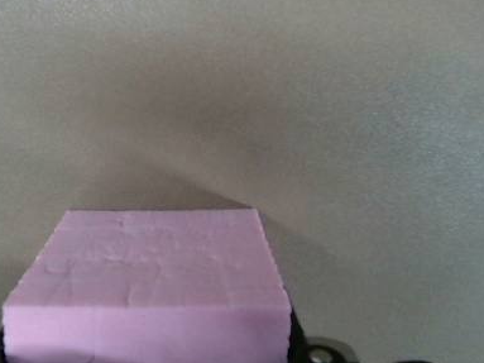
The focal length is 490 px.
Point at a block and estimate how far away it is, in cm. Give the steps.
Position in the image: (148, 316)
Edges: (4, 323), (288, 323)
Size in the image = 288 - 4 = 284 px
Actual size ≈ 6.5 cm
Distance from the camera = focal length · actual size / size in the image = 490 · 6.5 / 284 = 11.2 cm
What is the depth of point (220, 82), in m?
0.156
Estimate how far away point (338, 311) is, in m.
0.173
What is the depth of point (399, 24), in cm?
15.3
